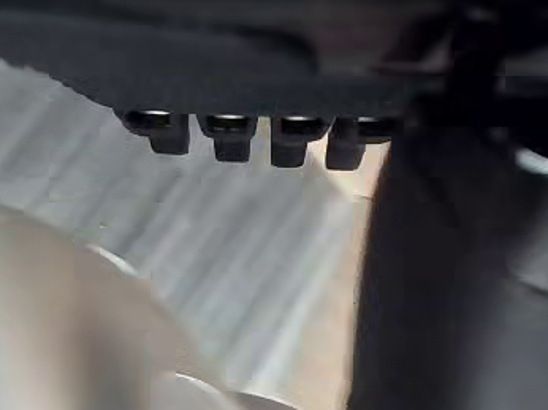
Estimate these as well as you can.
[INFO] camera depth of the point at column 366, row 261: 6.1 cm.
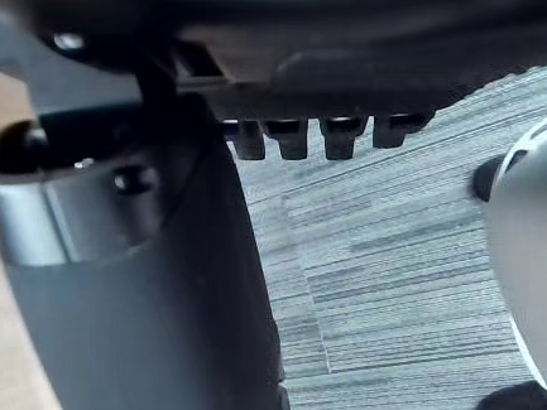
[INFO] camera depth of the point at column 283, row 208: 67.9 cm.
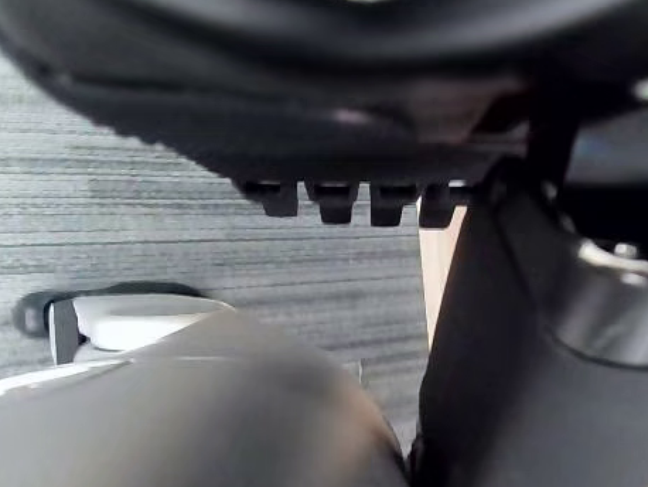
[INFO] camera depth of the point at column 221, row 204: 58.1 cm.
